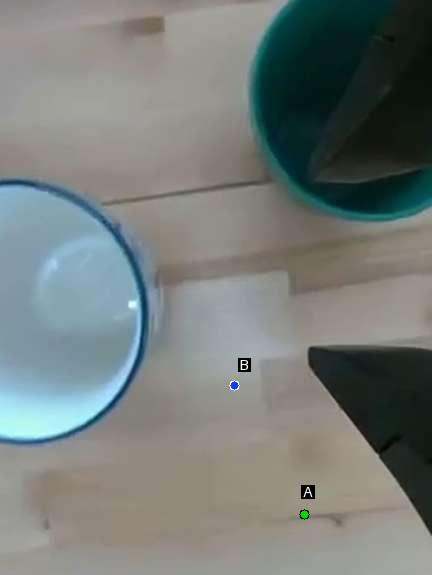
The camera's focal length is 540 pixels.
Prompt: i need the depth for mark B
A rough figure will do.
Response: 28 centimeters, roughly.

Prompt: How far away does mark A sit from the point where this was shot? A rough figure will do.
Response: Close to 28 centimeters.

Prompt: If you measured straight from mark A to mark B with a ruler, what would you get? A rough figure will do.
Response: That's roughly 8 centimeters.

